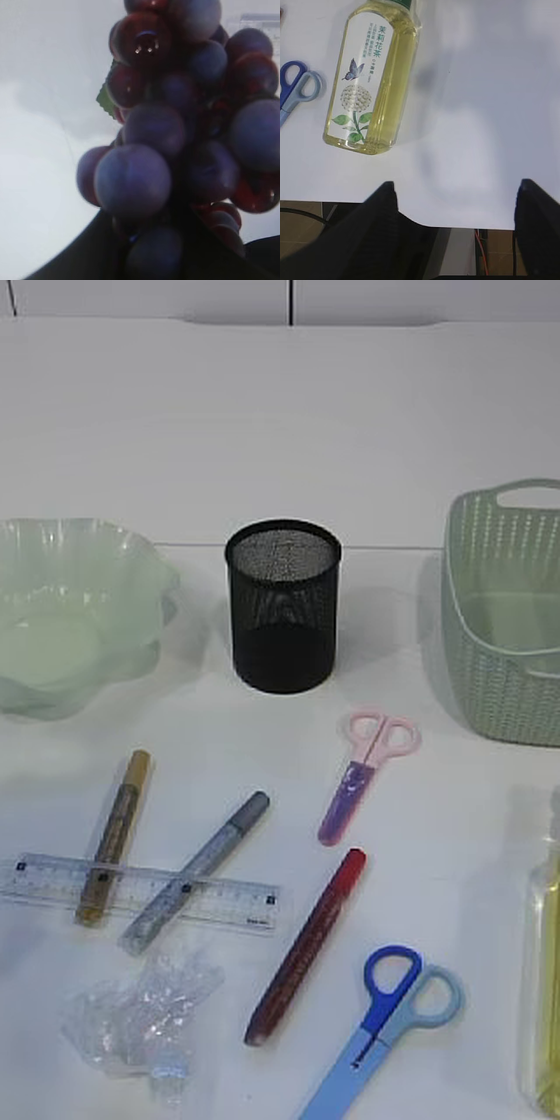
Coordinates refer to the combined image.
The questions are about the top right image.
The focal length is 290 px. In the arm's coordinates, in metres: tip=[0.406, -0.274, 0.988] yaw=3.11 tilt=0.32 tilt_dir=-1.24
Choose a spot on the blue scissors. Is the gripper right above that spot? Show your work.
Blue scissors: pixel (291, 94)
Spot straight below the gripper: (472, 128)
Offset right in the image ≈ -0.204 m
Offset up in the image ≈ 0.037 m
Image right, in the arm's axes = (cos(yaw), sin(yaw)) = (cos(3.11), sin(3.11)) = (-1.000, 0.032)
Image up, in the arm's axes = (-sin(yaw), cos(yaw)) = (-0.032, -1.000)
Move = offset right × image right + offset up × image up = -0.204 × (-1.000, 0.032) + 0.037 × (-0.032, -1.000) = (0.203, -0.044) m
Target = tip + move = (0.406, -0.274) + (0.203, -0.044) = (0.609, -0.318) m
Length of the move = √(0.203² + (-0.044)²) = 0.208 m
Lined up (within 0.02 m)? 0.208 ≥ 0.02, so no
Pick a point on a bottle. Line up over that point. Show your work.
Bottle: pixel (374, 73)
Spot straight below the gripper: (472, 128)
Offset right in the image ≈ -0.088 m
Offset up in the image ≈ 0.056 m
Image right, in the arm's axes = (cos(yaw), sin(yaw)) = (cos(3.11), sin(3.11)) = (-1.000, 0.032)
Image up, in the arm's axes = (-sin(yaw), cos(yaw)) = (-0.032, -1.000)
Move = offset right × image right + offset up × image up = -0.088 × (-1.000, 0.032) + 0.056 × (-0.032, -1.000) = (0.086, -0.059) m
Target = tip + move = (0.406, -0.274) + (0.086, -0.059) = (0.492, -0.333) m
Length of the move = √(0.086² + (-0.059)²) = 0.104 m
Lined up already (within 0.02 m)? 0.104 ≥ 0.02, so no
